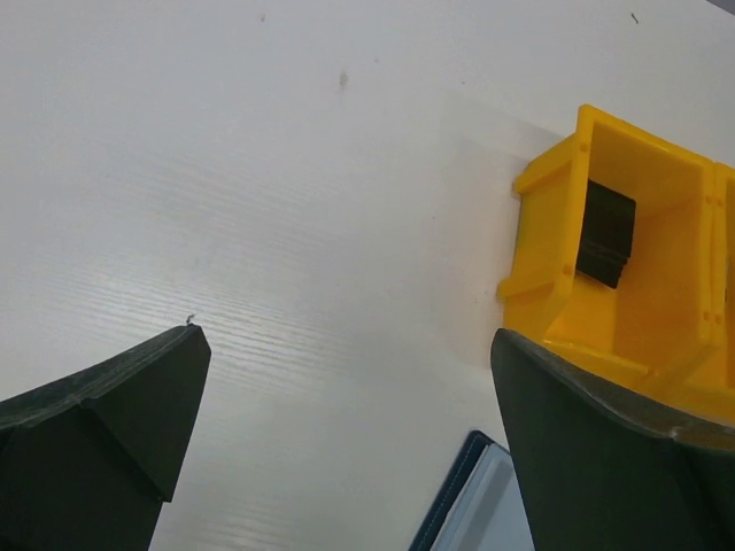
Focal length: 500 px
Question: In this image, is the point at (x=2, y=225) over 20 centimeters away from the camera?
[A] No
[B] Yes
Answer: B

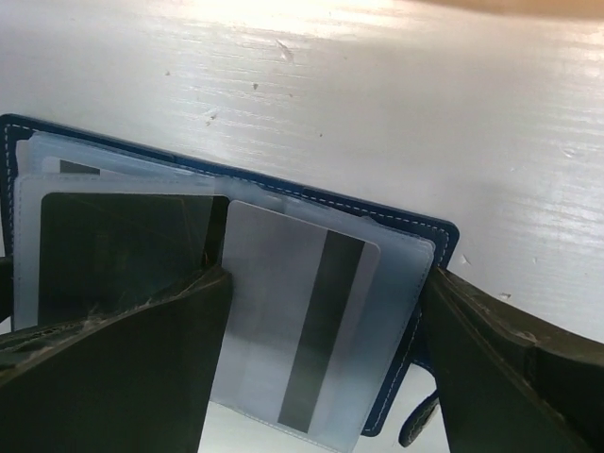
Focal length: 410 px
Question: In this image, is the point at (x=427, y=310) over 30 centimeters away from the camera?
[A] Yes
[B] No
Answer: B

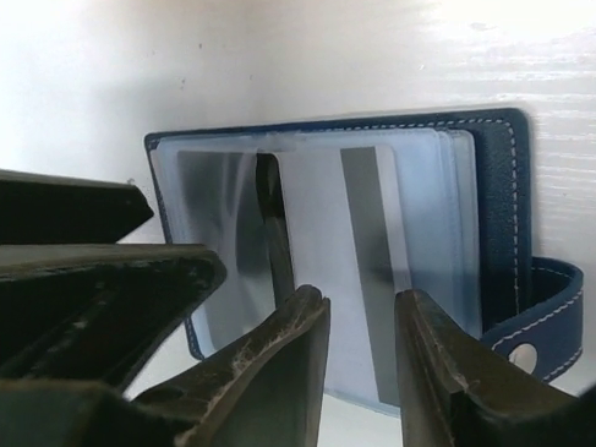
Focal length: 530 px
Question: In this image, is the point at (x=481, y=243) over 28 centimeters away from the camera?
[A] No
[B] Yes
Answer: A

